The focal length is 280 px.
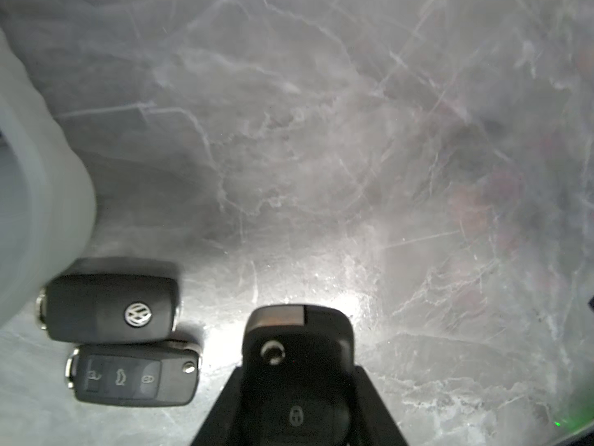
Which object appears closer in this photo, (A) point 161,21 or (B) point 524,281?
(A) point 161,21

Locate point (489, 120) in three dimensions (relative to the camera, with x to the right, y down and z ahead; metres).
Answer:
(0.146, -0.072, 0.206)

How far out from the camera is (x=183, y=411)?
174 millimetres

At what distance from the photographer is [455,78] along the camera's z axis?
0.197 m

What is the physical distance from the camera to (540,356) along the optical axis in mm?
232

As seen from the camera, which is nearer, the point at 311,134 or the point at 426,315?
the point at 311,134

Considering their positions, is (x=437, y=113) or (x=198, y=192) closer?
(x=198, y=192)

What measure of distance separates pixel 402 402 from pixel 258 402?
0.179 meters

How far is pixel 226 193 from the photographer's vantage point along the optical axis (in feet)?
0.553

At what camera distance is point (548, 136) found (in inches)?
8.65

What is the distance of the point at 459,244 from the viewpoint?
0.207 m

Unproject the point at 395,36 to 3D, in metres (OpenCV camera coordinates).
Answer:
(0.066, -0.118, 0.185)

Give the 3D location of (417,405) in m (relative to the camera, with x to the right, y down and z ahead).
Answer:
(0.092, 0.131, 0.209)

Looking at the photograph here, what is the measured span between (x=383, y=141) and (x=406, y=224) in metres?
0.057

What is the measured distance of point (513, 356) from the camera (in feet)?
0.740

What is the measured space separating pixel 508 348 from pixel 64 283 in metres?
0.311

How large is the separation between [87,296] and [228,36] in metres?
0.155

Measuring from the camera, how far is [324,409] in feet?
0.242

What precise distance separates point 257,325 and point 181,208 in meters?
0.112

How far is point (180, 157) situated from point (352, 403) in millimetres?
146

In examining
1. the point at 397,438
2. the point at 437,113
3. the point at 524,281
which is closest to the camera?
the point at 397,438

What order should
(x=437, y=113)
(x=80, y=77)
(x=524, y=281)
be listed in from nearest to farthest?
(x=80, y=77) → (x=437, y=113) → (x=524, y=281)

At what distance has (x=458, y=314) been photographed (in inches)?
8.30
